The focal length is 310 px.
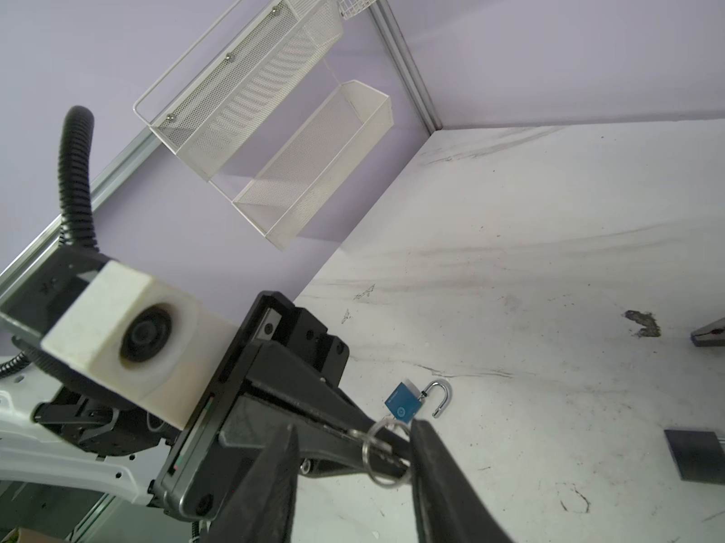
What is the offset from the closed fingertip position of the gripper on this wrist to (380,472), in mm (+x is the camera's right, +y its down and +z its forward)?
(12, 22, 19)

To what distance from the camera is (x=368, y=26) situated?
2.090 feet

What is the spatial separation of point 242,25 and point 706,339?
71.1 centimetres

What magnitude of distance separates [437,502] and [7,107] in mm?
685

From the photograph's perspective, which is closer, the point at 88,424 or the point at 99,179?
the point at 88,424

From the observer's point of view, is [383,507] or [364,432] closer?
[364,432]

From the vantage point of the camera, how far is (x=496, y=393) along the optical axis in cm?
35.0

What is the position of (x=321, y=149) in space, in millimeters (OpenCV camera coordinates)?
(-87, -235, 617)

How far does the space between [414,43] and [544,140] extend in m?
0.344

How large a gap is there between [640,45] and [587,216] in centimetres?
22.0

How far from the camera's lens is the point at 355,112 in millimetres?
625

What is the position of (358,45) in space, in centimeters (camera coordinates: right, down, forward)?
(-1.0, -45.2, 63.9)

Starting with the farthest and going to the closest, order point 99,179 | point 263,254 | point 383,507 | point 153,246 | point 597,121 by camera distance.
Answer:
1. point 263,254
2. point 153,246
3. point 597,121
4. point 99,179
5. point 383,507

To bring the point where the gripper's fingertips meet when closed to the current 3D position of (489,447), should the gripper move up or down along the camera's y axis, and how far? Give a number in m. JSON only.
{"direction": "down", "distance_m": 0.122}

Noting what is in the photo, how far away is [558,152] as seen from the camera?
0.491m

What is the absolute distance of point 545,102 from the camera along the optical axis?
0.552 m

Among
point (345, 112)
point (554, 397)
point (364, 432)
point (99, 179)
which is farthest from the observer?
point (345, 112)

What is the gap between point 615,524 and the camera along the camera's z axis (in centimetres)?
25.1

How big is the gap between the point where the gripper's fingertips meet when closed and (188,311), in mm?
71

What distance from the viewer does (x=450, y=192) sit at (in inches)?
23.22

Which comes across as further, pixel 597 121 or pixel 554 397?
pixel 597 121

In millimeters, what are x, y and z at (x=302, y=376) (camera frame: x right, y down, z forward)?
(-27, 44, 137)

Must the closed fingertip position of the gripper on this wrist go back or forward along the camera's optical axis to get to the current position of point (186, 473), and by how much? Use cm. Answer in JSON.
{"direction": "forward", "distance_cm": 2.8}

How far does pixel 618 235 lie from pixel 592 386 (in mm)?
176

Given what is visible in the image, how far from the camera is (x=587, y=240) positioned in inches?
15.24

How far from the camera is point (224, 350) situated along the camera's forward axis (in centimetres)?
14.8

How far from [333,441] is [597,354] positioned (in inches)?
12.37
